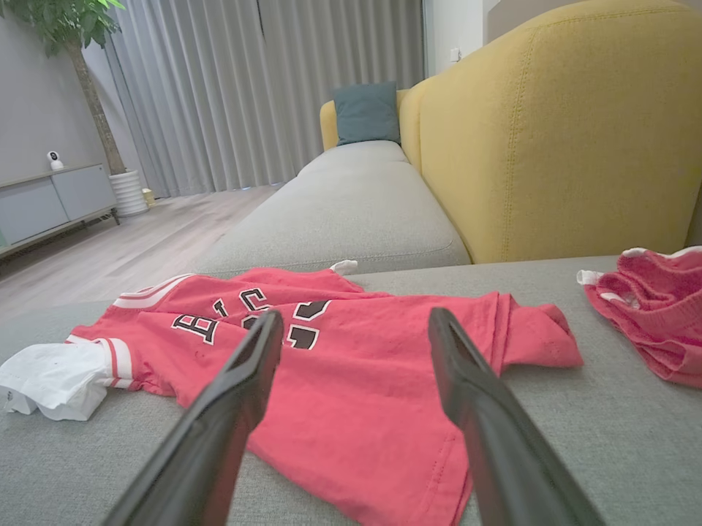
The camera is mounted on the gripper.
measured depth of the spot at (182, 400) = 25 cm
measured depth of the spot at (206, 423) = 7 cm
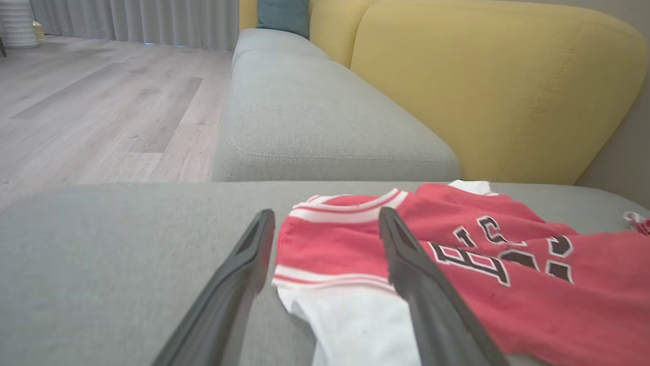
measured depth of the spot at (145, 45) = 282 cm
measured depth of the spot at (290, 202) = 32 cm
